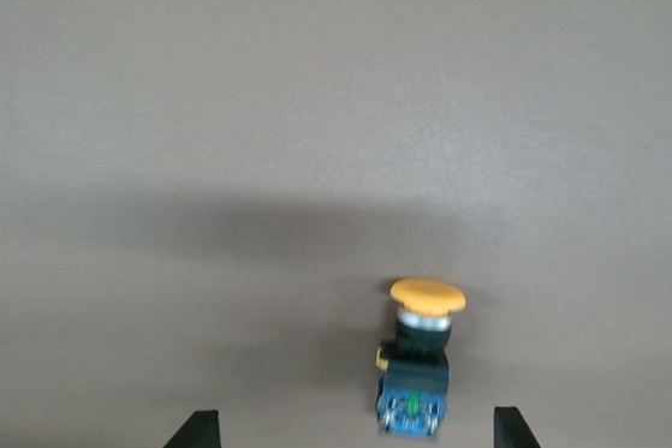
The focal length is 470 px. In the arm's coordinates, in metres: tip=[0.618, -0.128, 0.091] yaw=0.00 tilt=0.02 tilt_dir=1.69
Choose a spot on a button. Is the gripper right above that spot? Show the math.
Button: at (418, 359)
Going straight down, the gripper lands at: (367, 337)
Offset right in the picture ≈ 0.027 m
Offset up in the picture ≈ -0.005 m
Picture right, in the arm's axes = (cos(yaw), sin(yaw)) = (cos(0.00), sin(0.00)) = (1.000, 0.000)
Picture up, in the arm's axes = (-sin(yaw), cos(yaw)) = (0.000, 1.000)
Move = offset right * picture right + offset up * picture up = 0.027 * (1.000, 0.000) + (-0.005) * (0.000, 1.000) = (0.027, -0.005) m
New position = tip + move = (0.618, -0.128) + (0.027, -0.005) = (0.645, -0.133) m
Length of the move = sqrt(0.027^2 + (-0.005)^2) = 0.027 m
Lined up (within 0.02 m)? 0.027 >= 0.02, so no
